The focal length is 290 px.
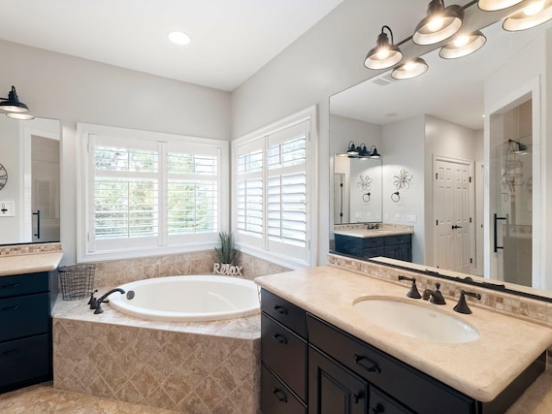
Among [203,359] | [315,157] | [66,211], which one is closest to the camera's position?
[203,359]

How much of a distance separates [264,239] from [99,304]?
59.2 inches

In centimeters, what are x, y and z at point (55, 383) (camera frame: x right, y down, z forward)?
(-163, 131, 209)

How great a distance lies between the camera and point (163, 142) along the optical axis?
3137 millimetres

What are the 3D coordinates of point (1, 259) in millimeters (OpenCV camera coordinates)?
(-2289, 437, 2346)

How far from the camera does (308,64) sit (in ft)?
7.63

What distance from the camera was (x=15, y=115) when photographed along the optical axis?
2.45 m

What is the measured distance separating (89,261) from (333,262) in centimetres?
234

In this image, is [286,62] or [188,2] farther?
[286,62]

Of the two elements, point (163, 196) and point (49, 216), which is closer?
point (49, 216)

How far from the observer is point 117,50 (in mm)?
2596

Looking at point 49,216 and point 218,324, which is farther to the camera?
point 49,216

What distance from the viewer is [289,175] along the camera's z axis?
8.40 feet

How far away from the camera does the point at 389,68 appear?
5.70 feet

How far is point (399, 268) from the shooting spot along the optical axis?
1.67 meters

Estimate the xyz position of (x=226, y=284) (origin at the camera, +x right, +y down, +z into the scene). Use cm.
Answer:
(-52, 81, 297)

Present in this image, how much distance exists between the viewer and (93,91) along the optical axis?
2.78 meters

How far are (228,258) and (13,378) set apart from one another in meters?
1.96

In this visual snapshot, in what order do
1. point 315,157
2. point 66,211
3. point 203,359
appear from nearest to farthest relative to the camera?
1. point 203,359
2. point 315,157
3. point 66,211

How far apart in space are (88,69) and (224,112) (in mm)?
1424

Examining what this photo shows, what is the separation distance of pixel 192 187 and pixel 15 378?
2161mm

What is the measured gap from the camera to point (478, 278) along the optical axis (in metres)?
1.35

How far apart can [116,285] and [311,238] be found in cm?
206
